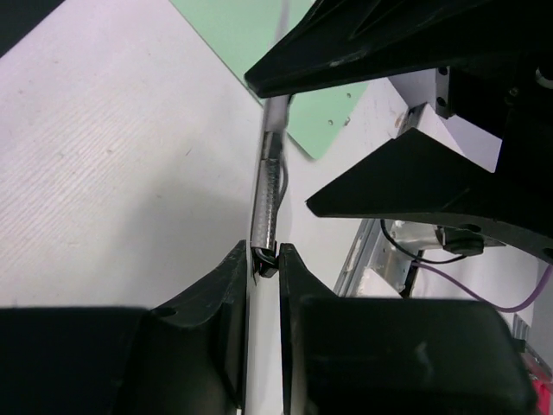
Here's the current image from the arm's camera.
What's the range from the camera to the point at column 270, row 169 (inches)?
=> around 5.2 inches
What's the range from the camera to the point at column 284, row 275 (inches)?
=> around 4.0 inches
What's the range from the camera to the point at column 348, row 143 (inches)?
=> around 21.5 inches
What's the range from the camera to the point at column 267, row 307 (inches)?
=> around 16.4 inches
